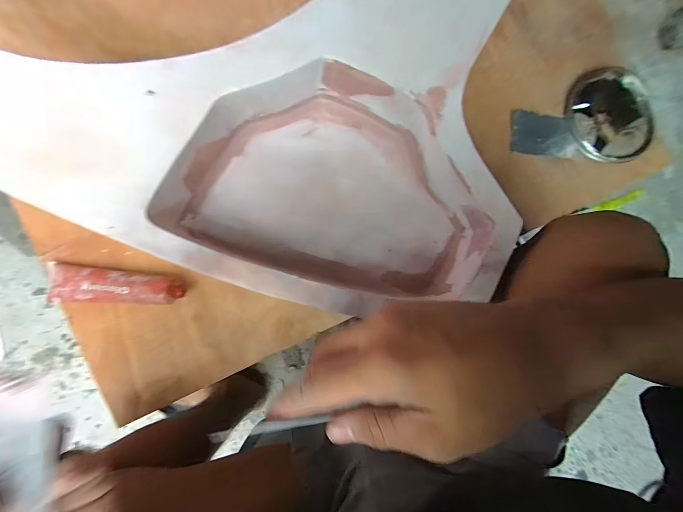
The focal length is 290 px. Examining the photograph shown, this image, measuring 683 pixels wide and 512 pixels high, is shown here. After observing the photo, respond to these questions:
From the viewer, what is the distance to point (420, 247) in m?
0.385

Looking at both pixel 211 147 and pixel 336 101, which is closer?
pixel 211 147

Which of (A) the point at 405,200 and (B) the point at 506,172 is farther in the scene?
(B) the point at 506,172

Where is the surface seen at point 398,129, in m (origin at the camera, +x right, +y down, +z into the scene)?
(0.074, -0.163, 0.372)

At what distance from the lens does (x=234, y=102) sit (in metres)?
0.297

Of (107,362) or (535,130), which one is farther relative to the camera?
(535,130)

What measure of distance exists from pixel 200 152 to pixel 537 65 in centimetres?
54.0

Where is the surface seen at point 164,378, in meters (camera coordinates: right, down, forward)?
(-0.242, 0.168, 0.394)

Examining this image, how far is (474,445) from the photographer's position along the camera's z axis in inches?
5.41

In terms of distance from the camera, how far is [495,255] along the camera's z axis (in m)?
0.314

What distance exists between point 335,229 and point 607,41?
557mm

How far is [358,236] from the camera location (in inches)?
14.81

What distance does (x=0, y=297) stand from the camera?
1.983ft

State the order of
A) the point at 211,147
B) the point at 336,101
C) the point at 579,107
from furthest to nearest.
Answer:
1. the point at 579,107
2. the point at 336,101
3. the point at 211,147

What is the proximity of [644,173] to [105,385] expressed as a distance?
2.914 ft

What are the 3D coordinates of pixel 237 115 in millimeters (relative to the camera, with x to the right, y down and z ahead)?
(-118, -160, 327)

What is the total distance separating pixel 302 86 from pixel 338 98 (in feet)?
0.166

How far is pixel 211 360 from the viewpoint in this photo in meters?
0.399

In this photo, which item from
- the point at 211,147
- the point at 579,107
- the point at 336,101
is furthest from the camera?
the point at 579,107

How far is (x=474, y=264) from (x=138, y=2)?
23.08 inches

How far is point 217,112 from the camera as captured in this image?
0.294 meters

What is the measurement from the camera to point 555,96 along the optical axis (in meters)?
0.475

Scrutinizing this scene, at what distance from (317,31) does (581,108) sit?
0.441 m
